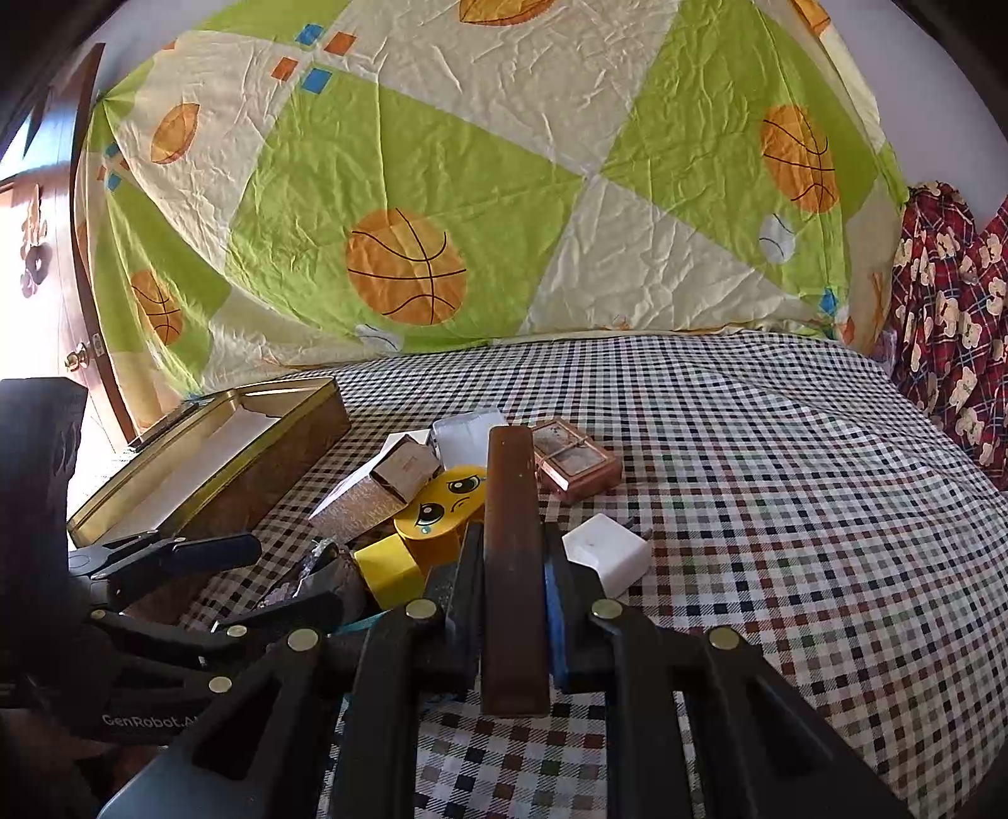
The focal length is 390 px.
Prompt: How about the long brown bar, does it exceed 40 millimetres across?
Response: no

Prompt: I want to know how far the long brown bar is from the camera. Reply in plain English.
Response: 79 millimetres from the camera.

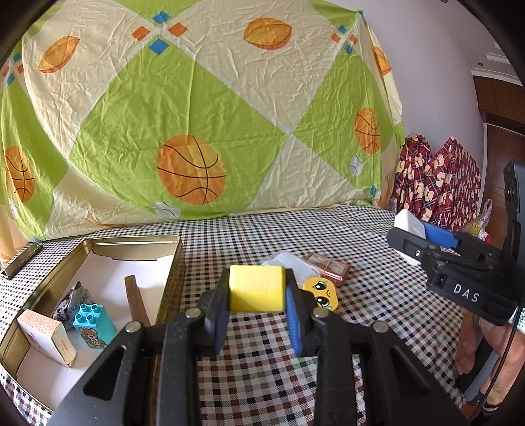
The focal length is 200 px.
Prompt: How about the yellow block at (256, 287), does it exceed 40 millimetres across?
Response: no

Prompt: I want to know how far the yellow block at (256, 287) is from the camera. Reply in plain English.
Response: 100 millimetres from the camera.

